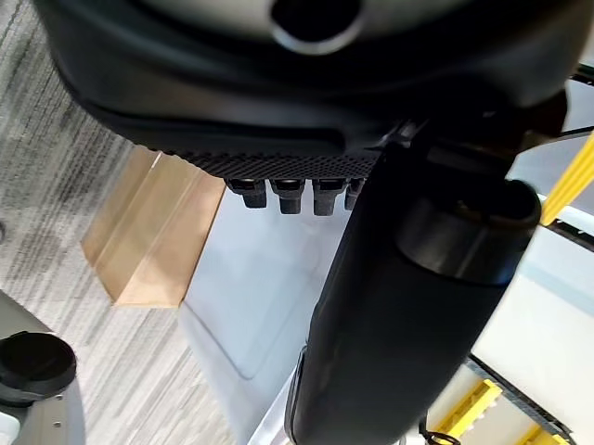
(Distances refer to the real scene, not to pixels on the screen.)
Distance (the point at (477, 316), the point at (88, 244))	657 millimeters.
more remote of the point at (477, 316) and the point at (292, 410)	The point at (292, 410).
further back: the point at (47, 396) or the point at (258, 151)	The point at (47, 396).
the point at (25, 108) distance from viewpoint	399 millimeters.
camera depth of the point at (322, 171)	84 millimeters.
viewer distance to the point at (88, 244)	533 millimeters.
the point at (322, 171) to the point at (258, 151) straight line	28 millimeters.
